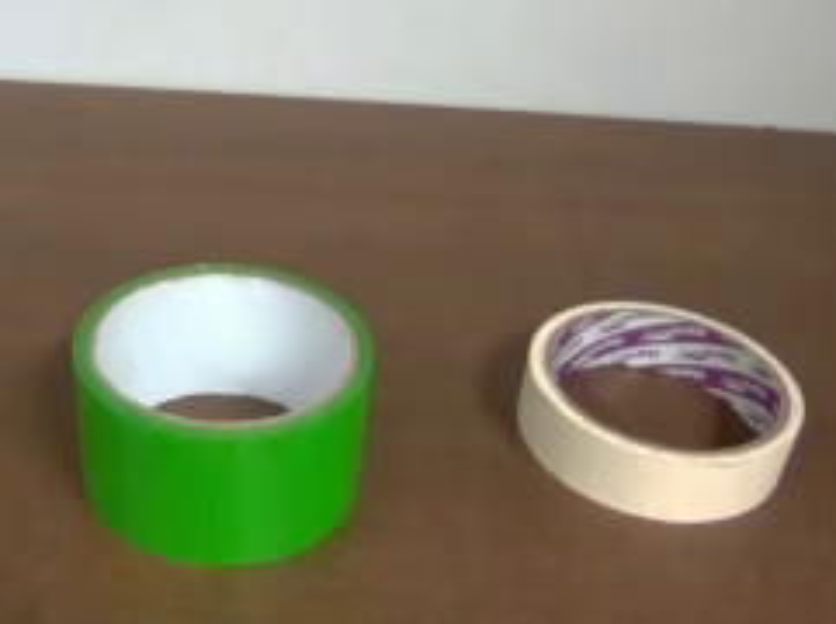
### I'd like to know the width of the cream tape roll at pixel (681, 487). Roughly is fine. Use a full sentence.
Measured across, the cream tape roll at pixel (681, 487) comes to 8 cm.

